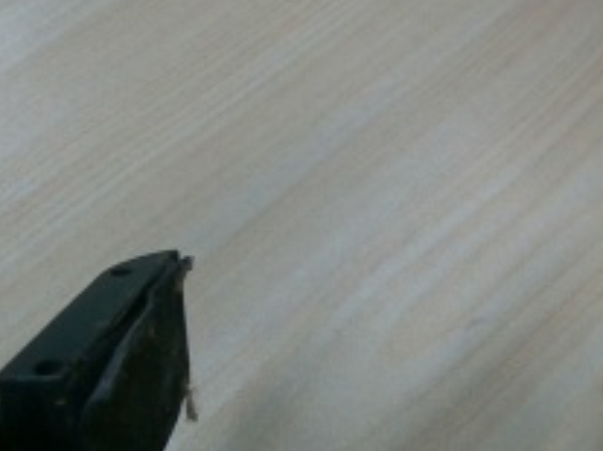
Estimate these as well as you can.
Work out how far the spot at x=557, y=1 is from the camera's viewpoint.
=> The depth is 6.6in.
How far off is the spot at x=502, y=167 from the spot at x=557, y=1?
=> Roughly 2.3in in a straight line.
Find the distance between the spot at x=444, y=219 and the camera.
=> About 5.4in from the camera.
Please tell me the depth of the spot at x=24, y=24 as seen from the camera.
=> That's 7.1in.
